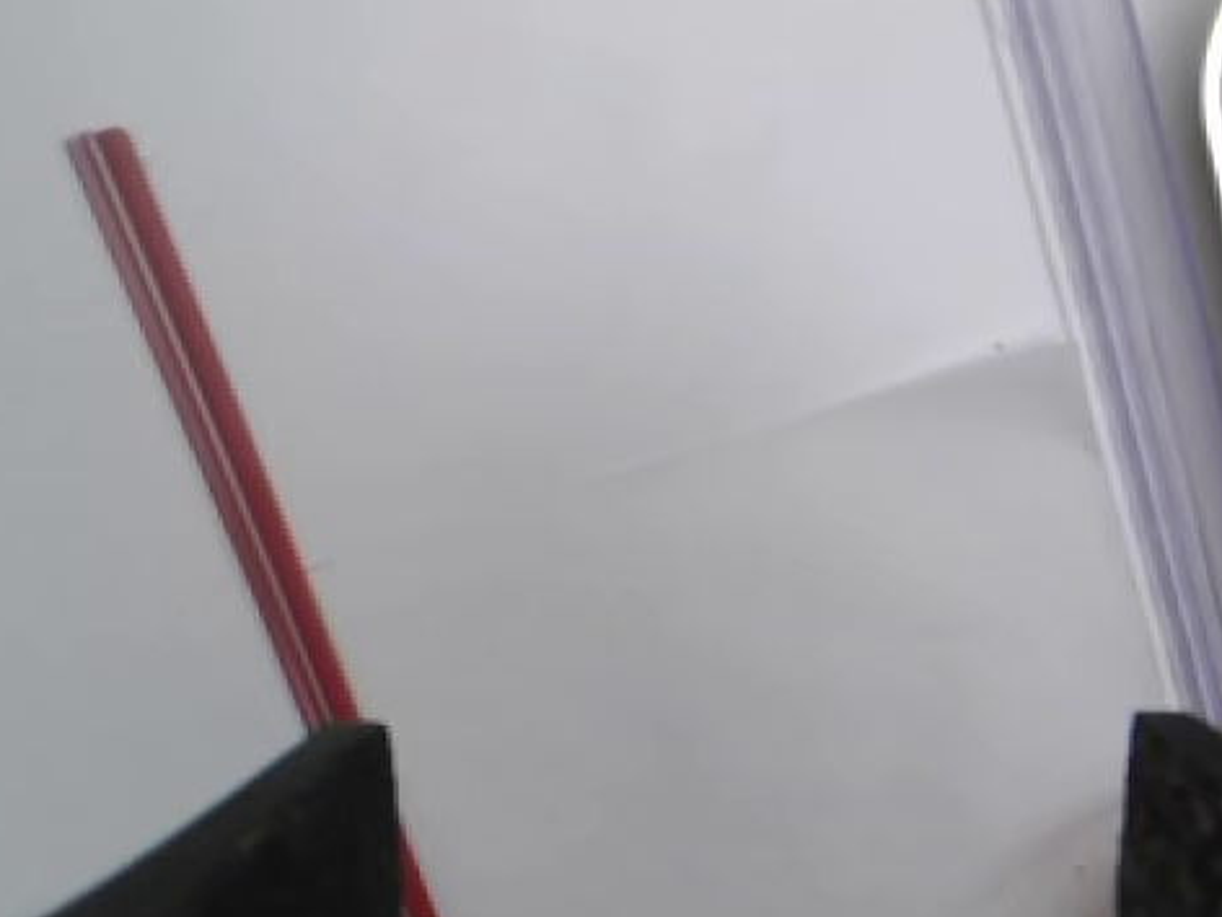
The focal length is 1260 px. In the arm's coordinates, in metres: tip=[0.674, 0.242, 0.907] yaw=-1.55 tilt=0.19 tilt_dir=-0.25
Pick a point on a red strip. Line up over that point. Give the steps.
Red strip: at (161, 291)
Going straight down, the gripper lands at: (718, 534)
Gap right in the picture ≈ -0.099 m
Gap up in the picture ≈ 0.046 m
Picture right, in the arm's axes = (cos(yaw), sin(yaw)) = (cos(-1.55), sin(-1.55)) = (0.021, -1.000)
Picture up, in the arm's axes = (-sin(yaw), cos(yaw)) = (1.000, 0.021)
Move = gap right · picture right + gap up · picture up = -0.099 · (0.021, -1.000) + 0.046 · (1.000, 0.021) = (0.044, 0.100) m
New position = tip + move = (0.674, 0.242) + (0.044, 0.100) = (0.718, 0.342) m
Distance to move = √(0.044² + 0.100²) = 0.109 m
Lined up to begin with (within 0.02 m)? 0.109 ≥ 0.02, so no
